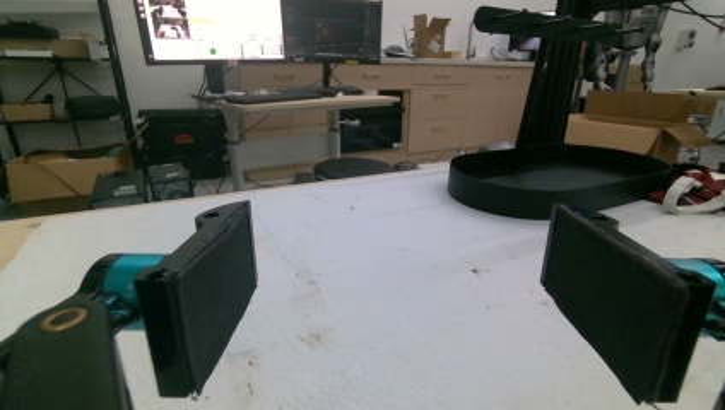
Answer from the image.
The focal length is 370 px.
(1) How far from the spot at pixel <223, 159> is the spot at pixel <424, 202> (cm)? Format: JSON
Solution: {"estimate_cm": 242}
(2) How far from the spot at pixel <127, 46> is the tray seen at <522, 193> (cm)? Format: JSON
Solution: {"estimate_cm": 318}
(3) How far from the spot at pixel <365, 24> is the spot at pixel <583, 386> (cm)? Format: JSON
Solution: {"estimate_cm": 194}
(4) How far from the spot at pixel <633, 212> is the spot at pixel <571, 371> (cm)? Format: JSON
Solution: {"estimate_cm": 30}
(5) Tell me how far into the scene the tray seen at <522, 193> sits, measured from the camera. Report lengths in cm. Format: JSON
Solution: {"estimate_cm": 36}
